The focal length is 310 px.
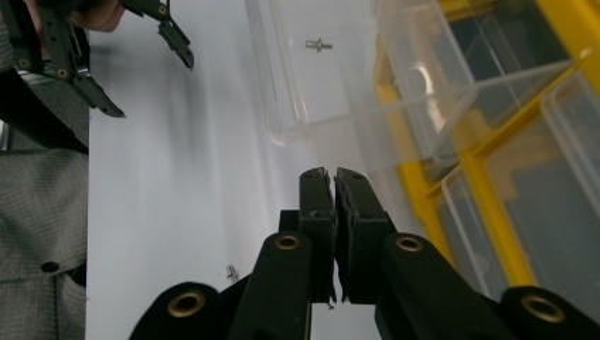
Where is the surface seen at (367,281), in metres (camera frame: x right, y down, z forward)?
(0.017, 0.028, 0.077)

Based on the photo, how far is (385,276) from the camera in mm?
73

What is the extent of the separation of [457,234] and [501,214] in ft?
0.232

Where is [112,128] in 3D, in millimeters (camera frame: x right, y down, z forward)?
(-218, -49, 356)

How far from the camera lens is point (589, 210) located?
11.9 centimetres

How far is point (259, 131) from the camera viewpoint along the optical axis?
0.341m

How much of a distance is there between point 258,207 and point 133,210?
13.2 cm

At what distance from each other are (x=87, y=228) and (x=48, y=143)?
0.230 metres

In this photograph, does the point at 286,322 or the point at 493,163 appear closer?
the point at 286,322

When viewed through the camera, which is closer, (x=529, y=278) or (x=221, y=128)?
(x=529, y=278)

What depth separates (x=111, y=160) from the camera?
0.342 meters

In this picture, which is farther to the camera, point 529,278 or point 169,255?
point 169,255

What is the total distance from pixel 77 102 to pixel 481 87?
1386 millimetres

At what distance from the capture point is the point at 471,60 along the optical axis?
0.713 ft

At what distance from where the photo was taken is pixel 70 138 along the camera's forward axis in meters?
0.528

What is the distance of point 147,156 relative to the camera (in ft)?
1.119

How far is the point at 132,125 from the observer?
0.356 metres
